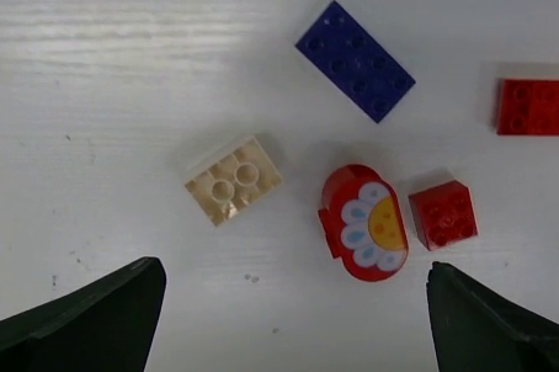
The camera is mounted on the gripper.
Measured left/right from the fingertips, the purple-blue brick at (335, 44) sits 1.9 cm right.
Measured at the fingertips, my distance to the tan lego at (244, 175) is 12.1 cm.
